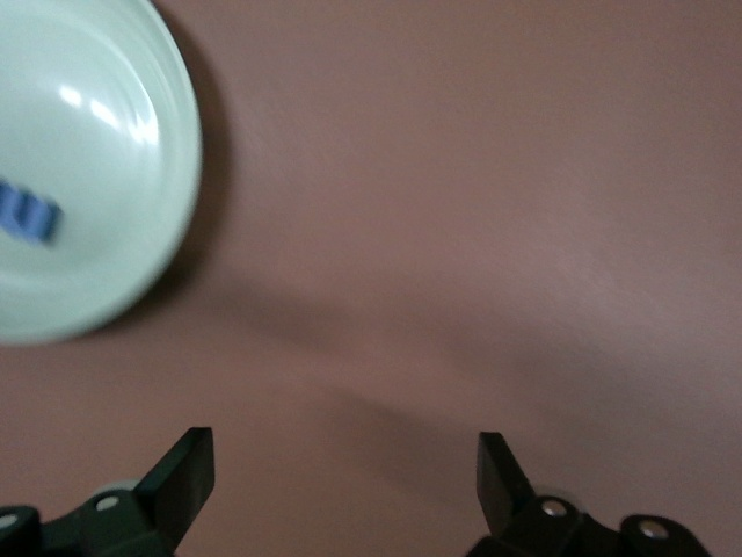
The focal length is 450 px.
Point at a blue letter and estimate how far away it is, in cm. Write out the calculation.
Position in the image: (26, 214)
Edges: (16, 236), (33, 193)
Apparent size = sqrt((33 - 16)^2 + (236 - 193)^2) = 46 px
Physical size: about 2.4 cm
Distance from the camera = focal length * physical size / apparent size = 450 * 2.4 / 46 = 23.5 cm
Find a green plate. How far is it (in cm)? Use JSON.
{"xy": [140, 209], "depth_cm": 23.4}
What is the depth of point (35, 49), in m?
0.226
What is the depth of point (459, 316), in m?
0.252
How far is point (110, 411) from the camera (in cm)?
25.7
